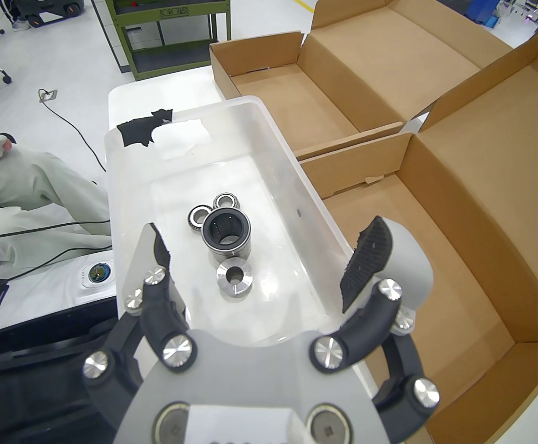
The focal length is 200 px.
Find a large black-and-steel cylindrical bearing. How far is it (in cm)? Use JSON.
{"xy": [227, 233], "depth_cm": 24.7}
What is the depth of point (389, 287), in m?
0.07
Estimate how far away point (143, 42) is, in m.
1.32
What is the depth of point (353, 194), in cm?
30.5
